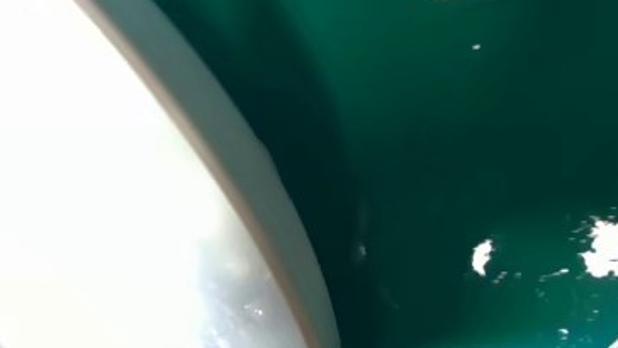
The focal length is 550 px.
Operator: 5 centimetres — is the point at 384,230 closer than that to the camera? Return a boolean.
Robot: false
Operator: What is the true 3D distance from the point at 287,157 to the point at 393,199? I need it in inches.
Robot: about 0.7 inches
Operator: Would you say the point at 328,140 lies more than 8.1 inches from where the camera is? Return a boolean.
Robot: false
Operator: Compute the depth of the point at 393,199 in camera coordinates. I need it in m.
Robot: about 0.085 metres
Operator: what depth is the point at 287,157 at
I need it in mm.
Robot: about 88 millimetres
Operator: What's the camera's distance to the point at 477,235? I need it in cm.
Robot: about 8.2 centimetres
